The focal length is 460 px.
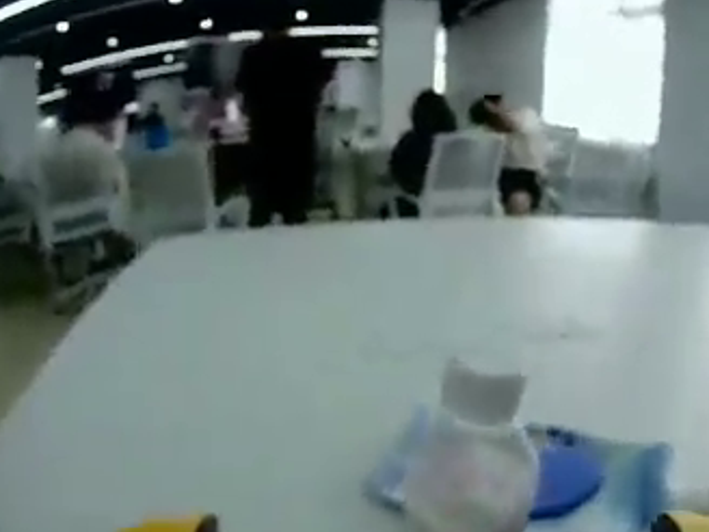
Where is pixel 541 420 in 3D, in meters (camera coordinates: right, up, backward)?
(0.166, -0.138, -0.370)

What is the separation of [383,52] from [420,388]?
5564 mm

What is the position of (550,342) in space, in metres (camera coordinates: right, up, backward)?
(0.232, -0.089, -0.506)

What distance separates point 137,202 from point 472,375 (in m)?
2.679

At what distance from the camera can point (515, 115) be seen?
269.7cm

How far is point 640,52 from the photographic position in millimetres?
2697

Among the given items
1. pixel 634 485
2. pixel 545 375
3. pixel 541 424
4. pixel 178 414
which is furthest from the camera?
pixel 545 375

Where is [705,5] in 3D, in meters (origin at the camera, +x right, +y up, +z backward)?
(2.065, 1.777, -1.909)

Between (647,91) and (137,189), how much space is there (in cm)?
345.7

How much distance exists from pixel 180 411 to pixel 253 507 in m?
0.150

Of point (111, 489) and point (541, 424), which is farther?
point (541, 424)

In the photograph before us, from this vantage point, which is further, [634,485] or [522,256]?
[522,256]

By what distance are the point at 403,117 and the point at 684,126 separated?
359.0 cm

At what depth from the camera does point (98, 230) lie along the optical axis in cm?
241.5

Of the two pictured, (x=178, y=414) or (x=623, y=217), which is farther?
(x=623, y=217)

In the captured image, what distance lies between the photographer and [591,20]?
3204 mm

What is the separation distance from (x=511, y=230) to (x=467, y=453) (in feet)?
2.965

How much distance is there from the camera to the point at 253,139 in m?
2.574

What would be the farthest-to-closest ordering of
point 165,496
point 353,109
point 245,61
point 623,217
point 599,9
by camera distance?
point 353,109 → point 599,9 → point 245,61 → point 623,217 → point 165,496

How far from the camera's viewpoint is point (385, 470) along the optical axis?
310 millimetres

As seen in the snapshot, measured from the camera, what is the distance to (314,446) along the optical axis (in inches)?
14.14

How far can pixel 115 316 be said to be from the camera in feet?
2.054

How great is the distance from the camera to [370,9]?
5.659 meters
